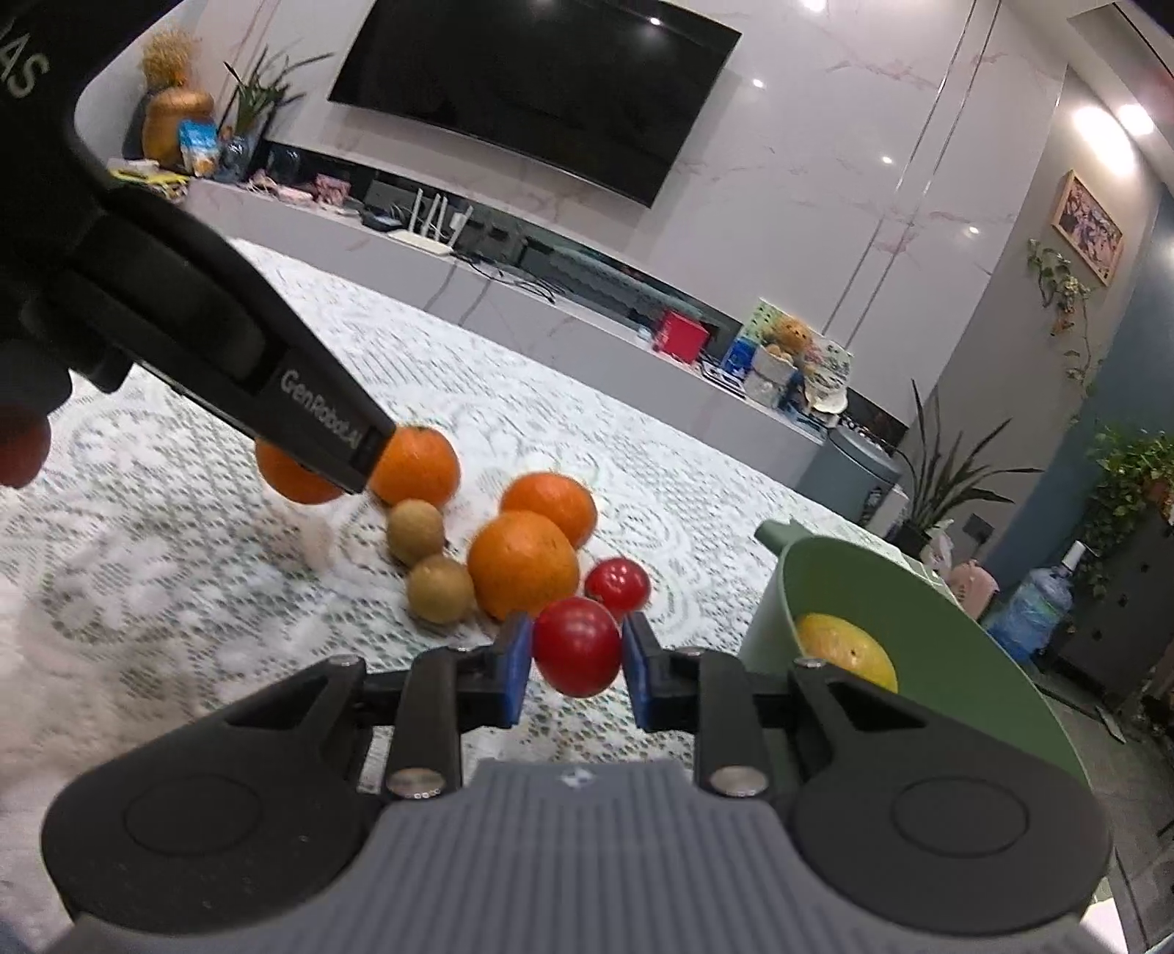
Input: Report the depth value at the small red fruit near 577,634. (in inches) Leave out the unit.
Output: 5.7
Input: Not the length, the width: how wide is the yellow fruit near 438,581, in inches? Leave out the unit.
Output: 1.0
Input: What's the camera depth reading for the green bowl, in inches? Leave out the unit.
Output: 9.3
